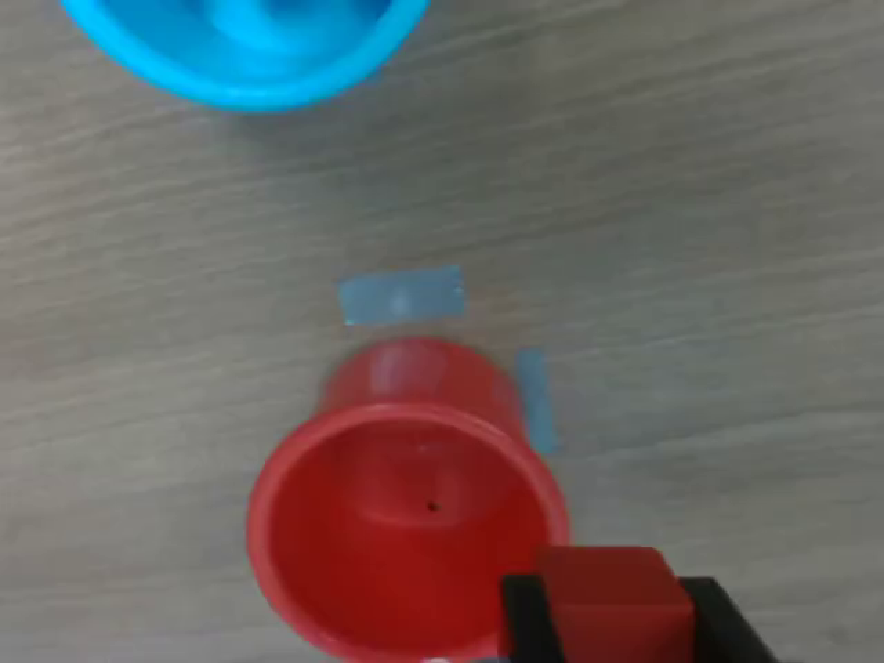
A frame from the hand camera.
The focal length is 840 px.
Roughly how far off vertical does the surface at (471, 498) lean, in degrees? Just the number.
76
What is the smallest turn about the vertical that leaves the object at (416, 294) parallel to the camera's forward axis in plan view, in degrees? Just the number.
79
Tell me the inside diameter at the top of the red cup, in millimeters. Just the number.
82
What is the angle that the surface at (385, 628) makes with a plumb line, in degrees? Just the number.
5
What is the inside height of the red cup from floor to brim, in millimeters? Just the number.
69
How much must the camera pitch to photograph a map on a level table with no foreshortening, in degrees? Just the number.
21
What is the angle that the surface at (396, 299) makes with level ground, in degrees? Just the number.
0
